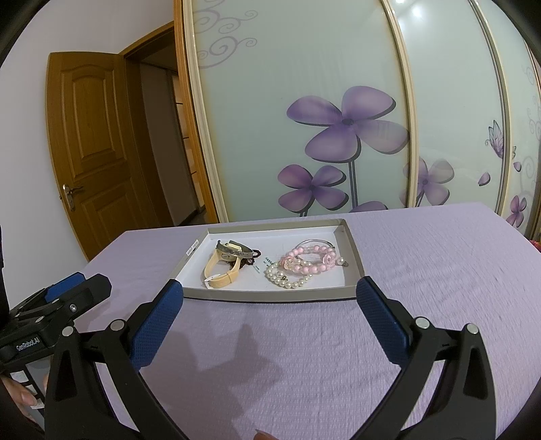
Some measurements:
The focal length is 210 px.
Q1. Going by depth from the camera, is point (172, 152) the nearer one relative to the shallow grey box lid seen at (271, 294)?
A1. no

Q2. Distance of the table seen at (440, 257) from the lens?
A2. roughly 10.4 inches

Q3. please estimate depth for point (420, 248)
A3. roughly 11.9 inches

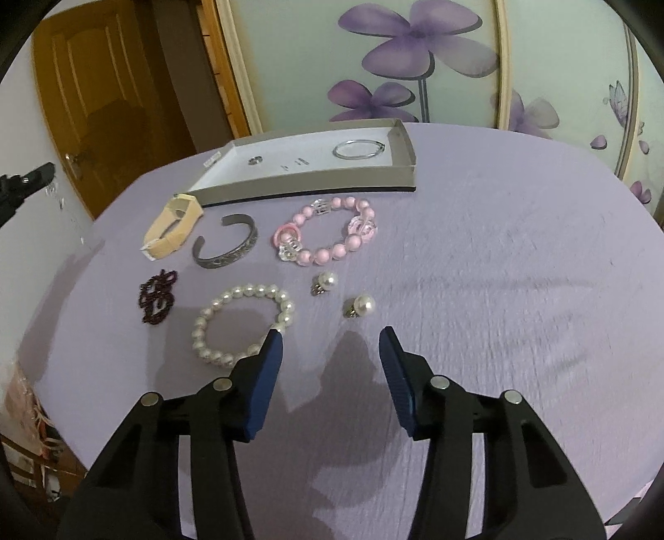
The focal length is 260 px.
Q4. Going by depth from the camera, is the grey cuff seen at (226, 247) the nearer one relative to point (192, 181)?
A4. yes

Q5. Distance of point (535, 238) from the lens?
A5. roughly 6.7 inches

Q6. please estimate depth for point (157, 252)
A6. roughly 9.0 inches

